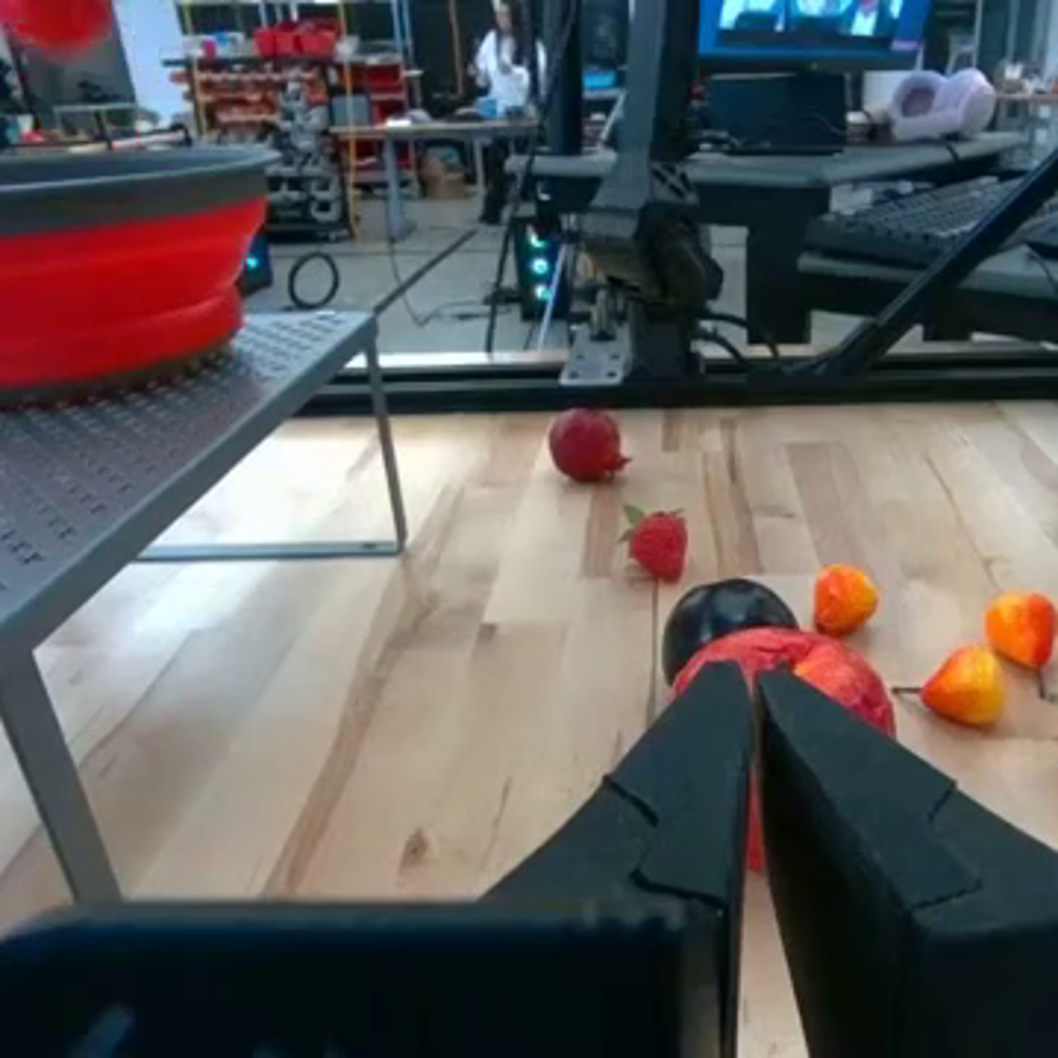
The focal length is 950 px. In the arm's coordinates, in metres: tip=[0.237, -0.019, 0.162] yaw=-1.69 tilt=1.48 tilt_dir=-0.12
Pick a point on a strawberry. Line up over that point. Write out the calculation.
Strawberry: pixel (656, 545)
Spot straight below the gripper: below the picture
Gap right in the picture ≈ -0.018 m
Gap up in the picture ≈ 0.396 m
Picture right, in the arm's axes = (cos(yaw), sin(yaw)) = (cos(-1.69), sin(-1.69)) = (-0.119, -0.993)
Picture up, in the arm's axes = (-sin(yaw), cos(yaw)) = (0.993, -0.119)
Move = gap right × picture right + gap up × picture up = -0.018 × (-0.119, -0.993) + 0.396 × (0.993, -0.119) = (0.395, -0.029) m
New position = tip + move = (0.237, -0.019) + (0.395, -0.029) = (0.632, -0.048) m
Length of the move = √(0.395² + (-0.029)²) = 0.396 m
Lined up to begin with (within 0.02 m)? 0.396 ≥ 0.02, so no
